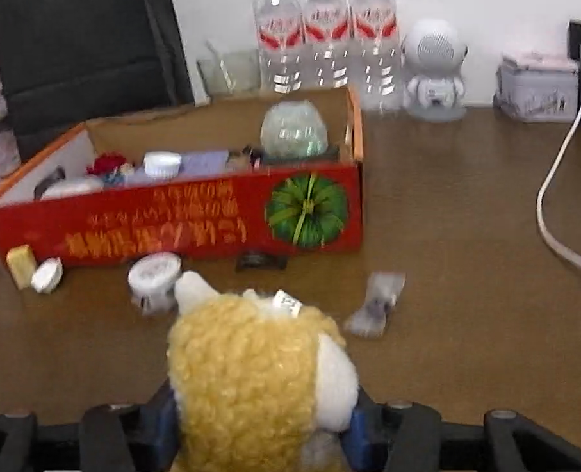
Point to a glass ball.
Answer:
(296, 127)

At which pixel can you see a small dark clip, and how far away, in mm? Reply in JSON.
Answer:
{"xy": [259, 261], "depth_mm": 341}

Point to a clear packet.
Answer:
(378, 303)

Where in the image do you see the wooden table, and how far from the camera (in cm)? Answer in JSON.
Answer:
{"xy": [483, 322], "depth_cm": 26.6}

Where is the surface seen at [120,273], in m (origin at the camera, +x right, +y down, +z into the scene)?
(-0.135, 0.029, 0.360)

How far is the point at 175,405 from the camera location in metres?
0.10

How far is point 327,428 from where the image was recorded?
0.339 ft

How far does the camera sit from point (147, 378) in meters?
0.26

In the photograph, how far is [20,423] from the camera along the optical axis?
7.7 cm

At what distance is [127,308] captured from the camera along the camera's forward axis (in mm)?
320

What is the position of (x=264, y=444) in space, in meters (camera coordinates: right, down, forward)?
(-0.005, 0.046, 0.099)

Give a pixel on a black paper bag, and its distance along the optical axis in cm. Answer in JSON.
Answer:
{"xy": [86, 27], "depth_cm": 53.6}

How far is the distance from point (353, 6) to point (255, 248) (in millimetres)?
392

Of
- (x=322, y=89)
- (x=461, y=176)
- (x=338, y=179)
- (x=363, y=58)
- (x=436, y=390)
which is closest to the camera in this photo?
(x=436, y=390)

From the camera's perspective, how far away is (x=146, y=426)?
0.09 m

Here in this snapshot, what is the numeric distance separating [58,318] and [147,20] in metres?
0.39

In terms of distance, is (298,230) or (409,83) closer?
(298,230)

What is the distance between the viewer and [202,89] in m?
0.69

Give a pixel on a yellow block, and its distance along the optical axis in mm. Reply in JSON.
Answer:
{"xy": [22, 264], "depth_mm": 356}

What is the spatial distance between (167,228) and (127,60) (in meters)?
0.32

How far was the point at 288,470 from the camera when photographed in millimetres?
101

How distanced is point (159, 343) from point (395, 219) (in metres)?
0.21

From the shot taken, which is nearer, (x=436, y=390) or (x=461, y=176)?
(x=436, y=390)
